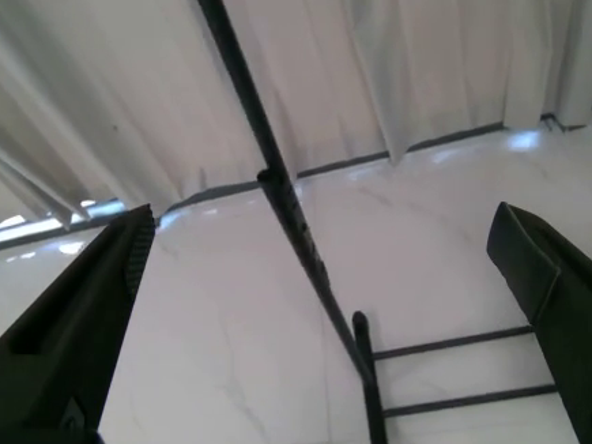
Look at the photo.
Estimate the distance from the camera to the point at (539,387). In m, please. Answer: 0.96 meters.
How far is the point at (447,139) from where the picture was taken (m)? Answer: 1.50 meters.
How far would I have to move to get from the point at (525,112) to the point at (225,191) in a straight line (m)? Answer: 1.04 meters.
